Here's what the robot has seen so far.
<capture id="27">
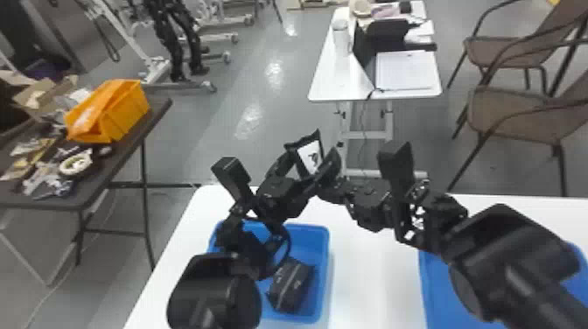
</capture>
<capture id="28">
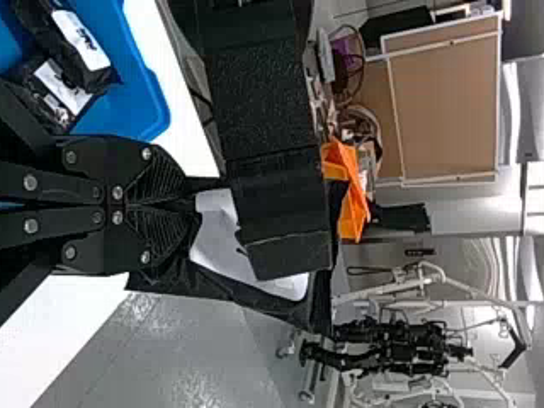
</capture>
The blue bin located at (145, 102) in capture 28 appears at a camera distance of 51 centimeters.
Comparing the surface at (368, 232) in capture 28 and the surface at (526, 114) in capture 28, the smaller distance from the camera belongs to the surface at (526, 114) in capture 28.
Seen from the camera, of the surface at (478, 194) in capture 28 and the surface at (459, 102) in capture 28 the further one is the surface at (478, 194) in capture 28.
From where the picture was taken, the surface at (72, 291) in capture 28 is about 46 centimeters away.
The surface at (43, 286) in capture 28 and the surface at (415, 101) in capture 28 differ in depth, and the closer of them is the surface at (43, 286) in capture 28.
